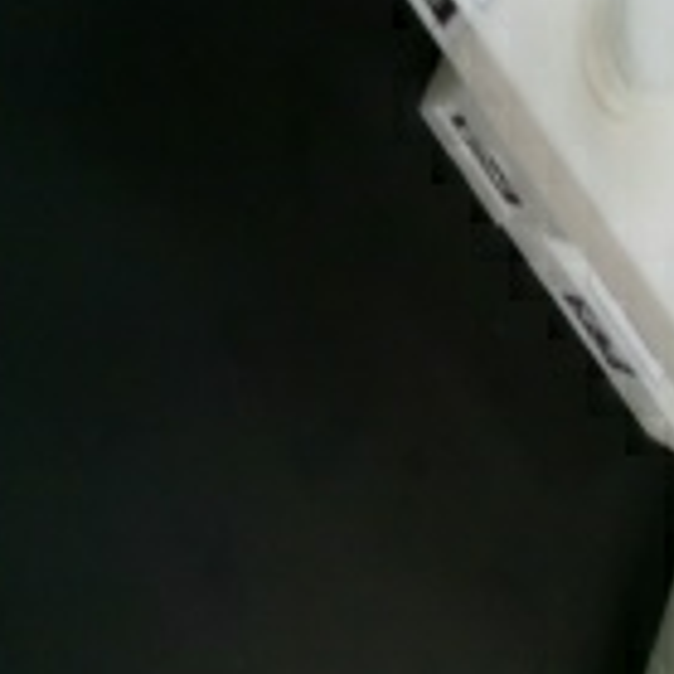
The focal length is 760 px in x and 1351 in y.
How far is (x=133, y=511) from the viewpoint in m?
0.230

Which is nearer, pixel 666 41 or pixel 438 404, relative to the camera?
pixel 666 41

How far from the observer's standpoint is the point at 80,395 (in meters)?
0.227

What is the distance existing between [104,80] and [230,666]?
0.102 metres

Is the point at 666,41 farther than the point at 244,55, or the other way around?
the point at 244,55

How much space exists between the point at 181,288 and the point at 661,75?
0.489 ft

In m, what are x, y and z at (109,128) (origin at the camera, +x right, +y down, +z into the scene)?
(-0.063, -0.033, 0.223)

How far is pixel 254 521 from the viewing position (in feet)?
0.760

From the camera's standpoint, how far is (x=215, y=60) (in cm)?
22.3

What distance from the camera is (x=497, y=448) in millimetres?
232

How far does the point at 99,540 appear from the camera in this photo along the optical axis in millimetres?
230

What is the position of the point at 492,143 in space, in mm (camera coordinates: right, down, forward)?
(38, -27, 188)

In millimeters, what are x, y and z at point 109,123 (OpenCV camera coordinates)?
(-63, -33, 223)

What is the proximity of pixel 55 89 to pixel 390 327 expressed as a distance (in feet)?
0.329

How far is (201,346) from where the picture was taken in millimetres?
228

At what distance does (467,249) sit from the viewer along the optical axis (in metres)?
0.229

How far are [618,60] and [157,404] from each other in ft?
0.499

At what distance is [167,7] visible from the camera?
8.72 inches

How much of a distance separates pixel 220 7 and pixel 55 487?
91 mm

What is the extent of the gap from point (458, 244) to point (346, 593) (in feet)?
0.226
